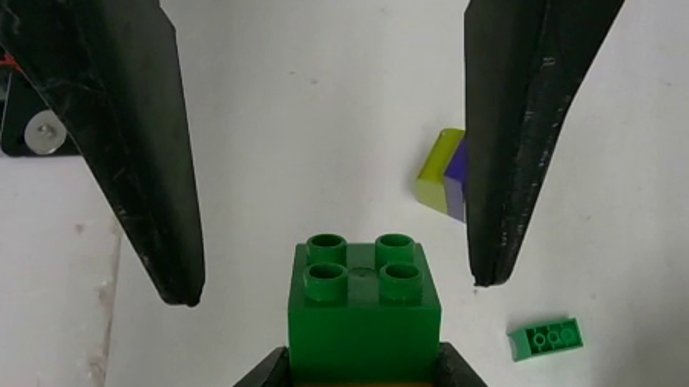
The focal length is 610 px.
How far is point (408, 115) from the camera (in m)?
0.360
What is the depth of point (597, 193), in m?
0.336
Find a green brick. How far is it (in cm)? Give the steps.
Location: (365, 311)
Opposite edges: (288, 310), (439, 306)
Apparent span = sqrt((439 - 288)^2 + (310 - 306)^2) = 151 px
Physical span: about 3.1 cm
Distance from the camera = focal length * physical span / apparent span = 610 * 3.1 / 151 = 12.5 cm
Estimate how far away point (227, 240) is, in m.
0.359
